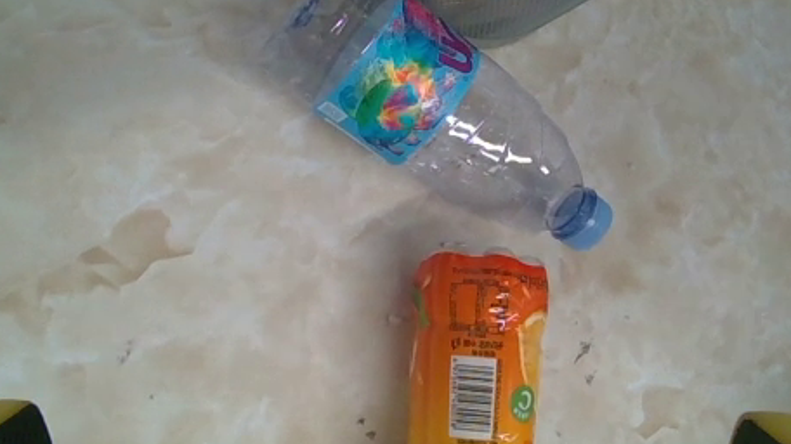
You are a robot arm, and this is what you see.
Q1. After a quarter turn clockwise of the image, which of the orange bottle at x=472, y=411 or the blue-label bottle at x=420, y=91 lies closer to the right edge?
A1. The blue-label bottle

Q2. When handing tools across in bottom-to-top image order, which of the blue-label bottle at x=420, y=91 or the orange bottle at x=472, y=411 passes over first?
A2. The orange bottle

